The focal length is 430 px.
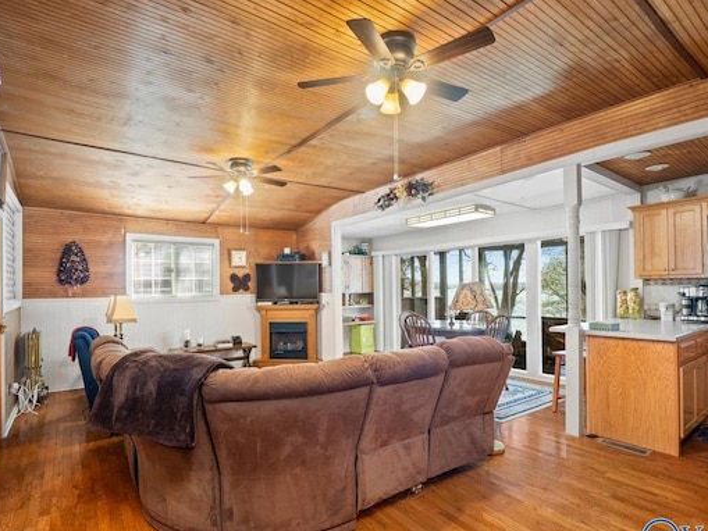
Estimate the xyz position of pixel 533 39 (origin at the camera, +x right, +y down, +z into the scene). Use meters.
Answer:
(1.01, -1.28, 2.49)

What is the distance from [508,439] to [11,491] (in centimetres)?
361

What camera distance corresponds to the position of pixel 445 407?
2761mm

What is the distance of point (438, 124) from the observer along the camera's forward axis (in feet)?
12.2

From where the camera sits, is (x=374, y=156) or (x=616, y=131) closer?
(x=616, y=131)

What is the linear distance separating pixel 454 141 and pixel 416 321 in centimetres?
202

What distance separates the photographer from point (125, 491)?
8.93 ft

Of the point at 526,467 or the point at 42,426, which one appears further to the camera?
the point at 42,426

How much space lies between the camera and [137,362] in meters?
2.24

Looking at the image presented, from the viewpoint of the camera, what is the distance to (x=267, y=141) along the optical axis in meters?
4.01

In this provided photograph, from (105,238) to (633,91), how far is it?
6.38 m

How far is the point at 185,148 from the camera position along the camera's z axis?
409 cm

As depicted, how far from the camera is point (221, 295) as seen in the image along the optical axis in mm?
7075

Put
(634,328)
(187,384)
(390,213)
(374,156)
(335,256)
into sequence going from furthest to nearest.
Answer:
(335,256), (390,213), (374,156), (634,328), (187,384)

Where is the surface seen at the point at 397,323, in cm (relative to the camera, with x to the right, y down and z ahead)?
(82, 111, 828)

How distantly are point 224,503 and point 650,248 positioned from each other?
15.2 ft

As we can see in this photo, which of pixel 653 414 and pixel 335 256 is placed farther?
pixel 335 256

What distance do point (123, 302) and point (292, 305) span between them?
2.64m

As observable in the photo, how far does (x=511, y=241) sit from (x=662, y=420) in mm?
3153

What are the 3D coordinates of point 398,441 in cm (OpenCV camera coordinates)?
(26, 104, 252)

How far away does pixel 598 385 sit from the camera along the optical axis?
11.9ft

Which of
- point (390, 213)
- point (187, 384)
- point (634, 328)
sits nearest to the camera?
point (187, 384)

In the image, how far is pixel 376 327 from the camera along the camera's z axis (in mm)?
8497
